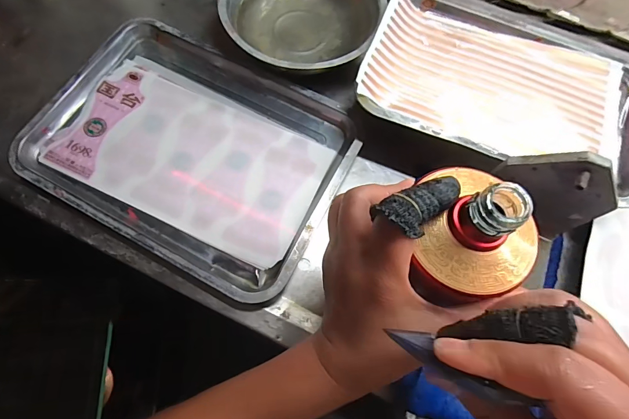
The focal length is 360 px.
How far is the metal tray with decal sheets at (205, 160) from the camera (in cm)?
41.5
